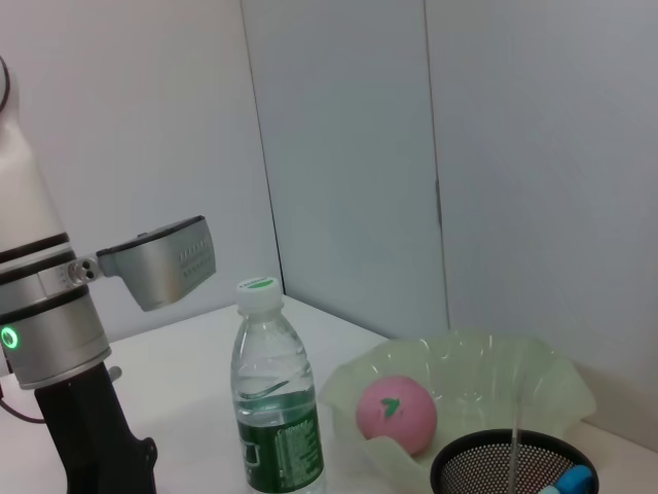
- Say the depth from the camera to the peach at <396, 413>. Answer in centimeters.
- About 49.9 cm.
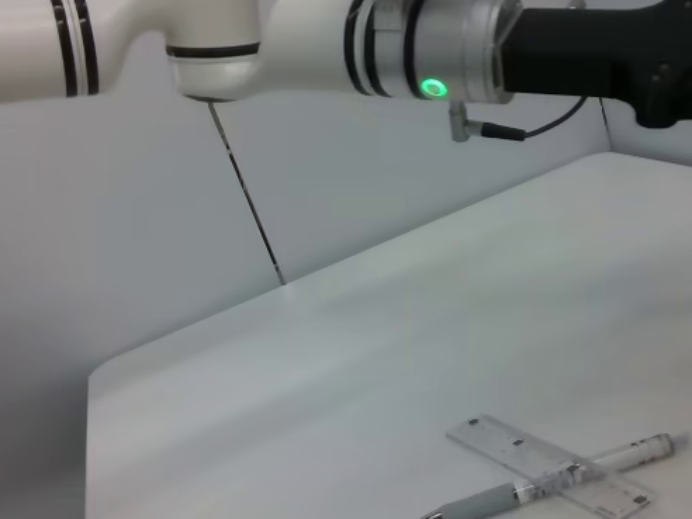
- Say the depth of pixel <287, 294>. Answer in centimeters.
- About 85.1 cm.
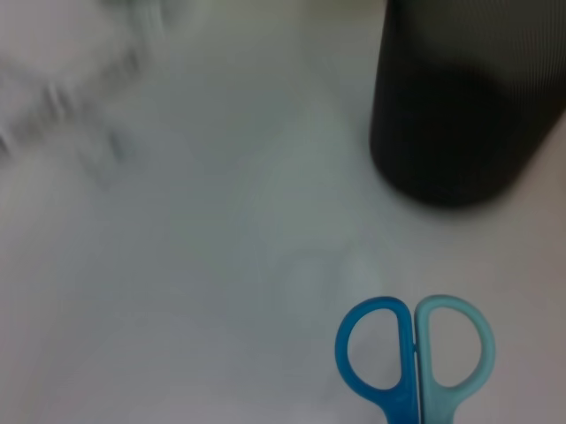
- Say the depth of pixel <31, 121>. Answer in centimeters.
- About 29.5 cm.
